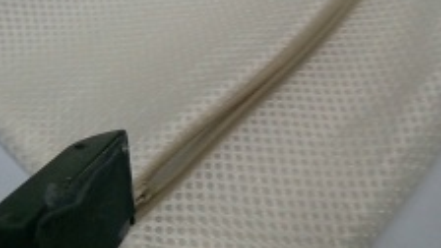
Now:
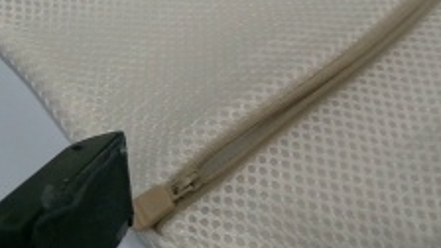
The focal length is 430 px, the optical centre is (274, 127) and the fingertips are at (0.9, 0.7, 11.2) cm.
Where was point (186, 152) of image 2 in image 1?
[136, 168]
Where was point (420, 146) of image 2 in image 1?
[350, 133]
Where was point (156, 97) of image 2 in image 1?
[105, 121]
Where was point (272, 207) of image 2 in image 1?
[220, 207]
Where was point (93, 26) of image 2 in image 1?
[41, 63]
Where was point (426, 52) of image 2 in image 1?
[350, 47]
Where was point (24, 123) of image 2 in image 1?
out of view
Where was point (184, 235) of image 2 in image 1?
[140, 244]
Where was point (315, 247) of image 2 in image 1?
[263, 237]
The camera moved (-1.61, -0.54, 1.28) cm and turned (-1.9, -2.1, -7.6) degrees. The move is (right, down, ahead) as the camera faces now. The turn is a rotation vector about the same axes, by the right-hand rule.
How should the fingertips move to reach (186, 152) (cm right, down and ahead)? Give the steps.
In image 1: (136, 168)
Lens distortion: small
Corrected for the turn = (136, 168) rotated by (1.9, 2.1, 7.6) degrees = (150, 136)
Disparity in x = 150 − 186 = -36 px
Pixels from centre = 150 − 274 = -124 px
Depth = (focal length × move right − pixels from centre × move ahead) / disparity = (430 × (-1.61) − (-124) × 1.28) / (-36) = (-692.3 − (-158.72)) / (-36) = -533.58 / (-36) = 14.8 cm
Right of the camera = (x − centre x) × depth / focal length = (186 − 274) × 14.8 / 430 = -3.0 cm
Down from the camera = (y − centre y) × depth / focal length = (152 − 127) × 14.8 / 430 = 0.9 cm
From the fingertips = (right, down, depth) − fingertips = (-3.0, 0.9, 14.8) − (0.9, 0.7, 11.2) = (-3.9, 0.2, 3.6) cm
Is that point where the fingertips would close? no
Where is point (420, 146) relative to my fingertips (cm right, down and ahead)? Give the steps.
In image 1: (350, 133)
Lens distortion: small
Corrected for the turn = (350, 133) rotated by (1.9, 2.1, 7.6) degrees = (366, 130)
Disparity in x = 366 − 420 = -54 px
Pixels from centre = 366 − 274 = 92 px
Depth = (focal length × move right − pixels from centre × move ahead) / disparity = (430 × (-1.61) − 92 × 1.28) / (-54) = (-692.3 − 117.76) / (-54) = -810.06 / (-54) = 15.0 cm
Right of the camera = (x − centre x) × depth / focal length = (420 − 274) × 15.0 / 430 = 5.1 cm
Down from the camera = (y − centre y) × depth / focal length = (146 − 127) × 15.0 / 430 = 0.7 cm
From the fingertips = (right, down, depth) − fingertips = (5.1, 0.7, 15.0) − (0.9, 0.7, 11.2) = (4.2, 0.0, 3.8) cm
Is that point where the fingertips would close? no
